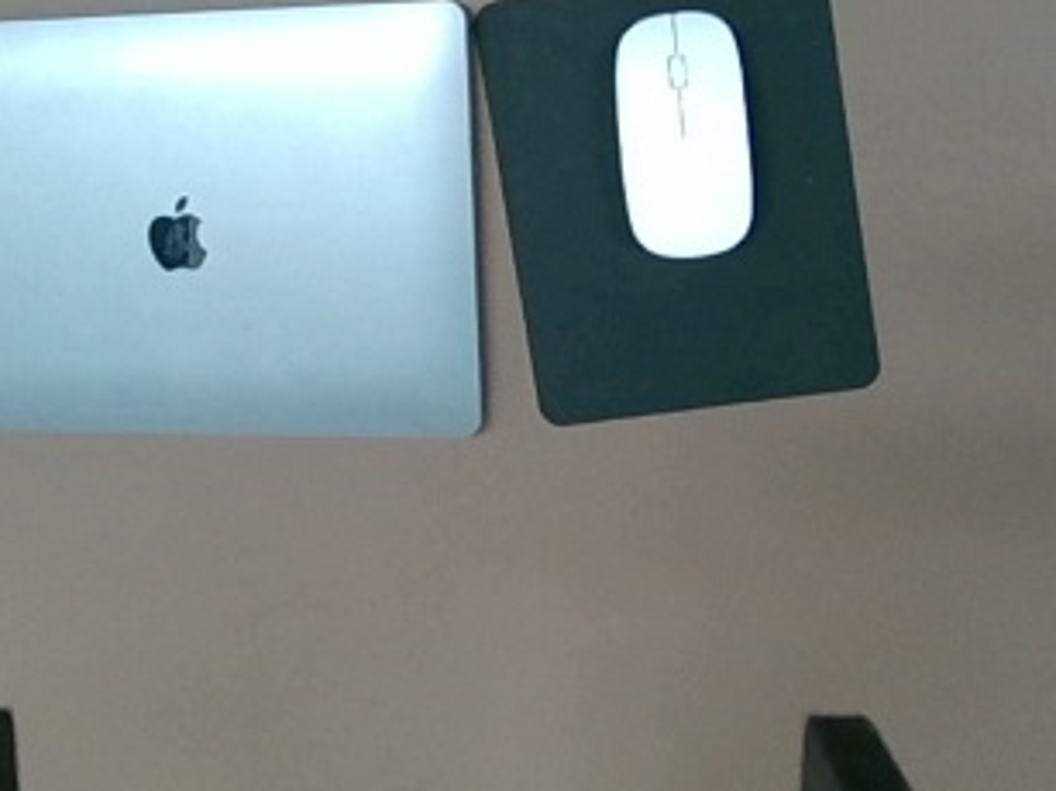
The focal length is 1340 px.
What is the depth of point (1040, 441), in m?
0.624
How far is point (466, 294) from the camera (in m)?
0.646
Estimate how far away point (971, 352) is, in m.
0.623
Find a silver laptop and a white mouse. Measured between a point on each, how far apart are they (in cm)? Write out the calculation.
Silver laptop: at (187, 221), depth ≈ 66.2 cm
White mouse: at (682, 111), depth ≈ 60.7 cm
Gap across the image ≈ 24.3 cm
Depth gap = 66.2 - 60.7 = 5.5 cm
Total distance = √(gap across the image² + depth gap²) = √(24.3² + 5.5²) = 24.9 cm
